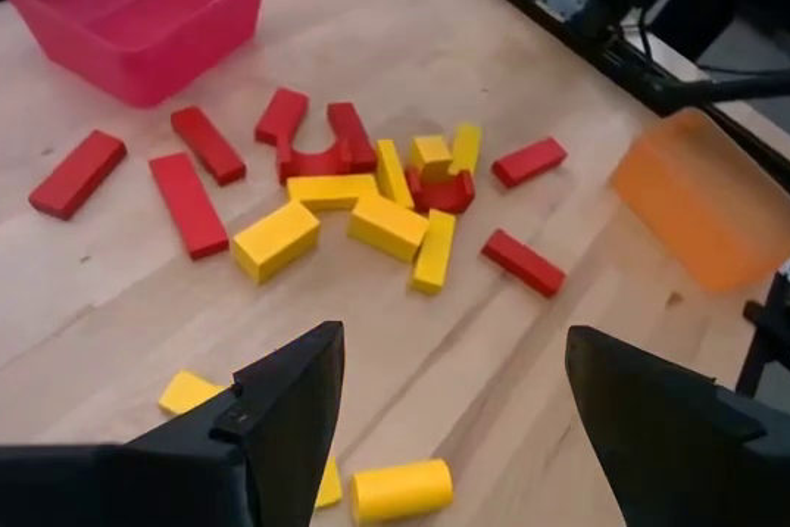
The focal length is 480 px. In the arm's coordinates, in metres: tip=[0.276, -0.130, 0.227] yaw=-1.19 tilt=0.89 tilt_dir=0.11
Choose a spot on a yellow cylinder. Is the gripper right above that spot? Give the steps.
Yellow cylinder: pixel (403, 490)
Spot straight below the gripper: (313, 464)
Offset right in the picture ≈ 0.054 m
Offset up in the picture ≈ -0.016 m
Picture right, in the arm's axes = (cos(yaw), sin(yaw)) = (cos(-1.19), sin(-1.19)) = (0.372, -0.928)
Picture up, in the arm's axes = (-sin(yaw), cos(yaw)) = (0.928, 0.372)
Move = offset right × picture right + offset up × picture up = 0.054 × (0.372, -0.928) + (-0.016) × (0.928, 0.372) = (0.005, -0.056) m
Target = tip + move = (0.276, -0.130) + (0.005, -0.056) = (0.281, -0.186) m
Length of the move = √(0.005² + (-0.056)²) = 0.056 m
Lined up (within 0.02 m)? 0.056 ≥ 0.02, so no
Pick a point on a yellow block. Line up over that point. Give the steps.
Yellow block: pixel (280, 237)
Spot straight below the gripper: (313, 464)
Offset right in the picture ≈ -0.041 m
Offset up in the picture ≈ 0.152 m
Picture right, in the arm's axes = (cos(yaw), sin(yaw)) = (cos(-1.19), sin(-1.19)) = (0.372, -0.928)
Picture up, in the arm's axes = (-sin(yaw), cos(yaw)) = (0.928, 0.372)
Move = offset right × picture right + offset up × picture up = -0.041 × (0.372, -0.928) + 0.152 × (0.928, 0.372) = (0.126, 0.095) m
Target = tip + move = (0.276, -0.130) + (0.126, 0.095) = (0.402, -0.035) m
Length of the move = √(0.126² + 0.095²) = 0.158 m
Lined up before moving (within 0.02 m)? 0.158 ≥ 0.02, so no
